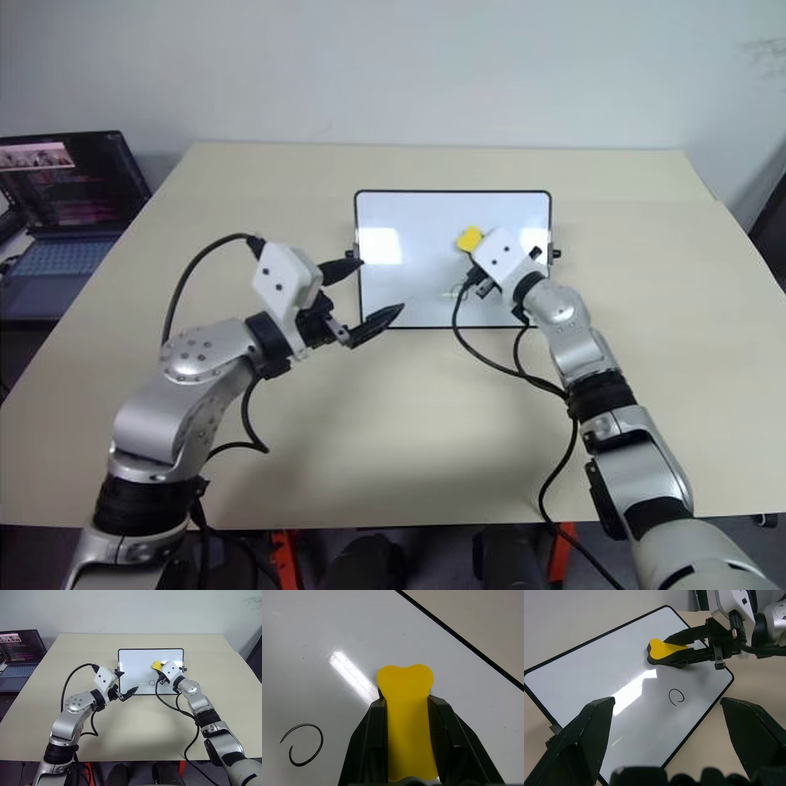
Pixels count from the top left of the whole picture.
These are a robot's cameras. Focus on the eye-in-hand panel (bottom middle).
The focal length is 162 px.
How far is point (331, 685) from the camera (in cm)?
11.9
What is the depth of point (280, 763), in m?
0.101
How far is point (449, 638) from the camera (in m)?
0.135
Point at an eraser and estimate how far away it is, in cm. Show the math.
Location: (405, 712)
Edge pixels: (404, 667), (409, 775)
Apparent size = sqrt((409 - 404)^2 + (775 - 667)^2) = 108 px
Physical size ≈ 6.2 cm
Distance from the camera = focal length * physical size / apparent size = 162 * 6.2 / 108 = 9.3 cm
